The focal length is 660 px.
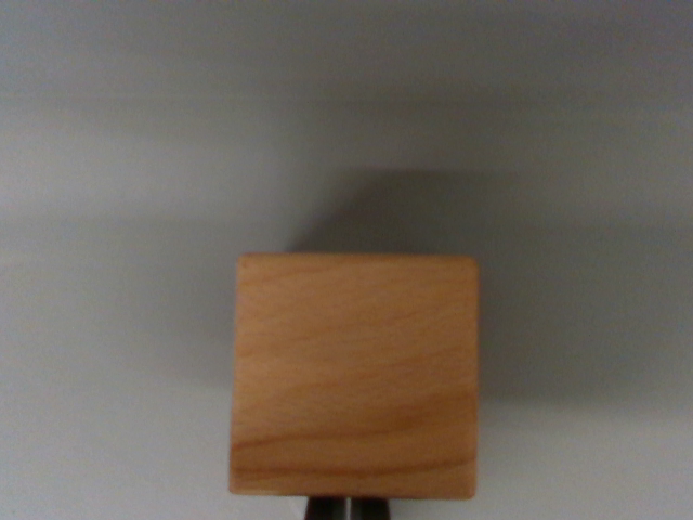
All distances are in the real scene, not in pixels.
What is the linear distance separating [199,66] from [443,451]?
107 millimetres

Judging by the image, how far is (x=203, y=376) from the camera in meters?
0.162

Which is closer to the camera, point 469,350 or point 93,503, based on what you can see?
point 469,350

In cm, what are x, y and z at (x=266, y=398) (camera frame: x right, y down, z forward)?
(-1.5, 2.3, 11.5)

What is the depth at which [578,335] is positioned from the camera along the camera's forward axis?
0.159 meters

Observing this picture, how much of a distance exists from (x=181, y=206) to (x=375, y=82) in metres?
0.056

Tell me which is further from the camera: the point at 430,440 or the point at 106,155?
the point at 106,155

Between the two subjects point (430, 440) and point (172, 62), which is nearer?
point (430, 440)

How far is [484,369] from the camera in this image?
0.160 meters

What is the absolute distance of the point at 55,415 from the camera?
0.164m

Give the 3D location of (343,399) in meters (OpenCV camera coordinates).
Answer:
(-0.001, 0.023, 0.114)

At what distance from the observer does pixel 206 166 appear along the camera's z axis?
16.2cm

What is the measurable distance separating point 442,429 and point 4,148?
12.5 centimetres

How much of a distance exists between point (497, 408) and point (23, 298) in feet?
0.389

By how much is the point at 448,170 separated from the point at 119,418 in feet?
0.330

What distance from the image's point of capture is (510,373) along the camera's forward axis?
0.524ft

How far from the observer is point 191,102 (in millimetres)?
161

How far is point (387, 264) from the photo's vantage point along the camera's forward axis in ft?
0.381

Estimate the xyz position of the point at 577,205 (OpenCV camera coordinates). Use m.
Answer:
(0.054, -0.015, 0.158)

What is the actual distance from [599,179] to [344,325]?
0.080 metres

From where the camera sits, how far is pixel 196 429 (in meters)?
0.162
